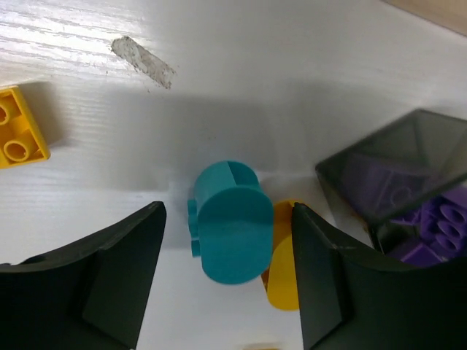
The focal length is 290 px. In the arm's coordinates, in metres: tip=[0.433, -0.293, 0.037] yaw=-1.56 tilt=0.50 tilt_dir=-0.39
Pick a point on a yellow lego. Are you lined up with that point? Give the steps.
Yellow lego: at (23, 146)
Where the gripper would land: (221, 209)
Offset right in the image ≈ -0.084 m
Offset up in the image ≈ 0.040 m
Image right, in the arm's axes = (cos(yaw), sin(yaw)) = (cos(-1.56), sin(-1.56)) = (0.011, -1.000)
Image up, in the arm's axes = (-sin(yaw), cos(yaw)) = (1.000, 0.011)
Move = offset right · image right + offset up · image up = -0.084 · (0.011, -1.000) + 0.040 · (1.000, 0.011) = (0.039, 0.084) m
New position = tip + move = (0.433, -0.293) + (0.039, 0.084) = (0.472, -0.209) m
Length of the move = √(0.039² + 0.084²) = 0.093 m
Lined up (within 0.02 m)? 0.093 ≥ 0.02, so no
